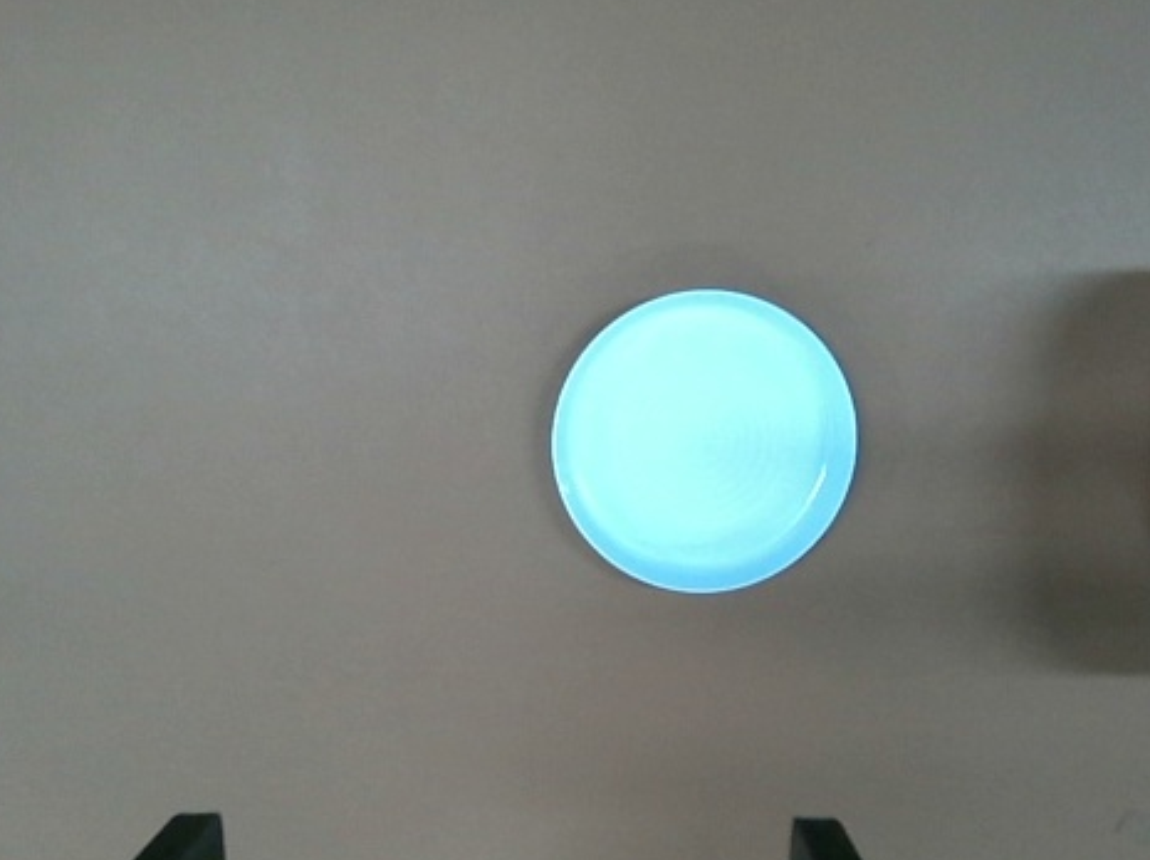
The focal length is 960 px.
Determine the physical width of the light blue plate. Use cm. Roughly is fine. 19 cm, roughly.
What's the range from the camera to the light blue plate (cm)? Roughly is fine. Somewhere near 60 cm.
